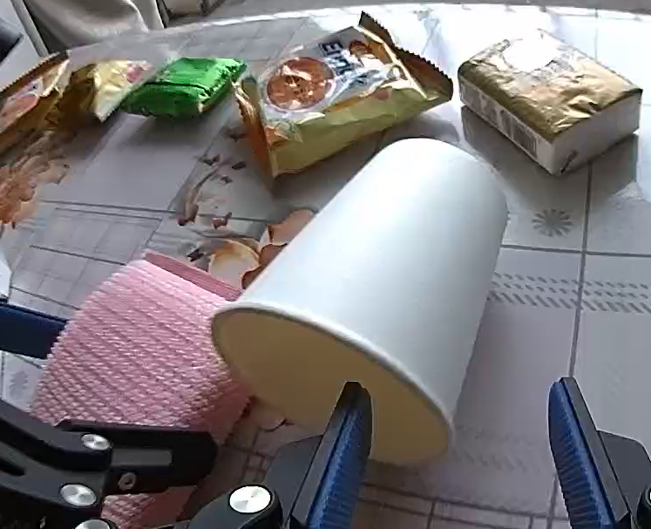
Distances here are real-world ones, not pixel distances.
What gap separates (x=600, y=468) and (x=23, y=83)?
529mm

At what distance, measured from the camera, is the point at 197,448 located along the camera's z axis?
0.14 m

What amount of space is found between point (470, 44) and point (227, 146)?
0.15 meters

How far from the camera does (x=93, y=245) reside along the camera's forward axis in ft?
0.88

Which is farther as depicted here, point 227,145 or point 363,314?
point 227,145

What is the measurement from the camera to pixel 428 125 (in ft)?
0.82

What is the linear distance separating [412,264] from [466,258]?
0.069 ft

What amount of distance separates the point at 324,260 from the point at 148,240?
158 millimetres

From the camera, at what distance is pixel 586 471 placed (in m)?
0.08

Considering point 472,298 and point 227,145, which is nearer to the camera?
point 472,298

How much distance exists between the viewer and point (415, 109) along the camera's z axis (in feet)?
0.81

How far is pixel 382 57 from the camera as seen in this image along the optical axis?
0.26 metres

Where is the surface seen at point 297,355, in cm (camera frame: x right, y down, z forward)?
(-0.7, 2.0, 12.1)

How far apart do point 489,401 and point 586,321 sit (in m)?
0.04

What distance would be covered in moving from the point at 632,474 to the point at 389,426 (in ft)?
0.20

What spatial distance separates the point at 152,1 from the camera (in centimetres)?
128.9

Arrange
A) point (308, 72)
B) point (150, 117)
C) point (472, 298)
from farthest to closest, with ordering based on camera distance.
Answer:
1. point (150, 117)
2. point (308, 72)
3. point (472, 298)

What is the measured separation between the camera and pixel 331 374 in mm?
119

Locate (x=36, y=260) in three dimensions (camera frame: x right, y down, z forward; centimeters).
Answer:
(-17.1, -0.3, 28.0)

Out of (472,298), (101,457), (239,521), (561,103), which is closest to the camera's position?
(239,521)

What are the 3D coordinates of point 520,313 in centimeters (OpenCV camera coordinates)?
(6.6, 1.7, 17.4)

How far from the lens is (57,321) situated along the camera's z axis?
0.652 feet

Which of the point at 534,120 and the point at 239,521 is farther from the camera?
the point at 534,120
